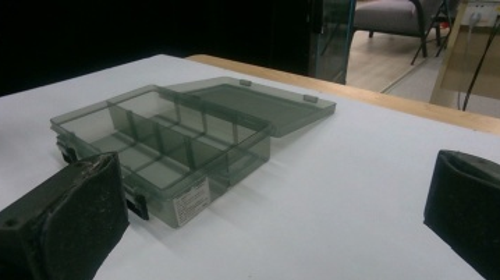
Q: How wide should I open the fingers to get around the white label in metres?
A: approximately 0.033 m
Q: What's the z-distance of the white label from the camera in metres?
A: approximately 0.237 m
